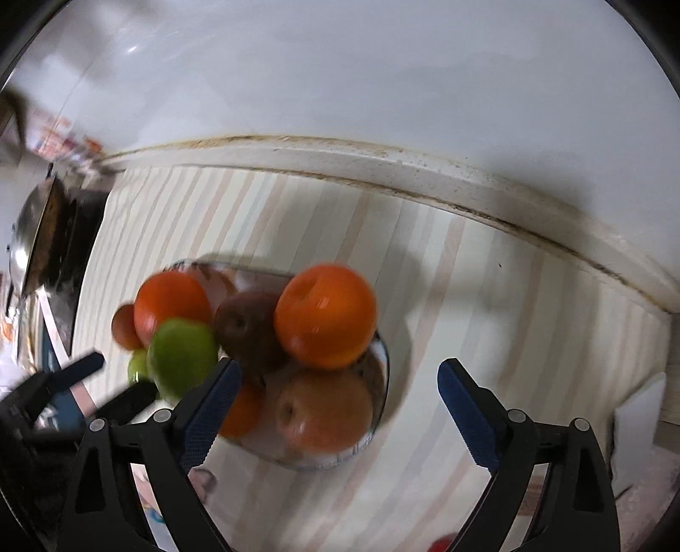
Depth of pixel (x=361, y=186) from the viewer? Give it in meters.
~0.239 m
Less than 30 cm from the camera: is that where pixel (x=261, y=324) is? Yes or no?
yes
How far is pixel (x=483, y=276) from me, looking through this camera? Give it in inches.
~7.7 in
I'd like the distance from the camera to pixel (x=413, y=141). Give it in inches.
~6.7 in
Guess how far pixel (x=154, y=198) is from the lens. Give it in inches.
~12.9 in
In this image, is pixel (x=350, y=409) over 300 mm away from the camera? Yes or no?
no
